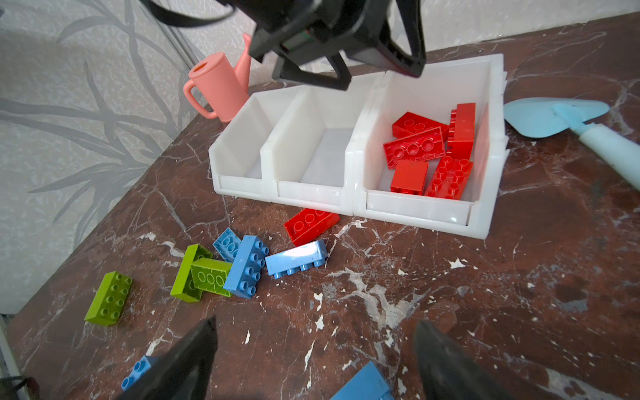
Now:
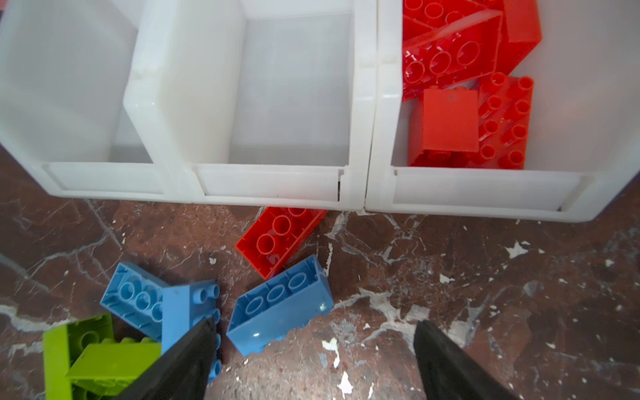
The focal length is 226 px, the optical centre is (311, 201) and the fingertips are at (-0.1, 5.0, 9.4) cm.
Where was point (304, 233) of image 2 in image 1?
[319, 223]
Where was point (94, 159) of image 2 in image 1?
[238, 176]
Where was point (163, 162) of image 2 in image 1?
[265, 178]
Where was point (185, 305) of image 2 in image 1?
[250, 245]
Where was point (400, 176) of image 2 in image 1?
[369, 194]
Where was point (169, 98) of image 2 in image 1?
[277, 150]
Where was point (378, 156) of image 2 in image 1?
[357, 182]
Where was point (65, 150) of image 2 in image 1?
[227, 172]
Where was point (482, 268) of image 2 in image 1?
[429, 271]
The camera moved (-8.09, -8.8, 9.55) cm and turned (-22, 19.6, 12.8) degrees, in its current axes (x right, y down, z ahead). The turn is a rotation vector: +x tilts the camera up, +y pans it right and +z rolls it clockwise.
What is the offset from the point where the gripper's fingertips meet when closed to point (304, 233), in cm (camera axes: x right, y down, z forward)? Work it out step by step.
In image 1: (319, 223)
Lens distortion: small
With the camera's turn undone = (319, 223) rotated by (22, -19.6, -12.8) degrees = (233, 140)
Parallax in y = 140 - 233 = -93 px
Pixels from centre = 140 - 201 = -61 px
Depth = (focal length × move down - pixels from centre × move ahead) / parallax = (226 × (-8.8) - (-61) × 9.55) / (-93) = (-1988.8 - (-582.55)) / (-93) = -1406.25 / (-93) = 15.1 cm
Right of the camera ≈ -0.4 cm
Down from the camera ≈ 2.0 cm
From the fingertips = (right, down, depth) - fingertips = (-0.4, 2.0, 15.1) - (-0.1, 5.0, 9.4) = (-0.3, -3.0, 5.7) cm
Is that point where the fingertips would close? no
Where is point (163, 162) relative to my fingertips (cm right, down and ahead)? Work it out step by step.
In image 1: (265, 178)
Lens distortion: small
With the camera's turn undone = (265, 178) rotated by (22, -19.6, -12.8) degrees = (145, 95)
Parallax in y = 95 - 162 = -67 px
Pixels from centre = 95 - 201 = -106 px
Depth = (focal length × move down - pixels from centre × move ahead) / parallax = (226 × (-8.8) - (-106) × 9.55) / (-67) = (-1988.8 - (-1012.3)) / (-67) = -976.5 / (-67) = 14.6 cm
Right of the camera ≈ -9.6 cm
Down from the camera ≈ -2.3 cm
From the fingertips = (right, down, depth) - fingertips = (-9.6, -2.3, 14.6) - (-0.1, 5.0, 9.4) = (-9.5, -7.3, 5.2) cm
Is that point where the fingertips would close? no
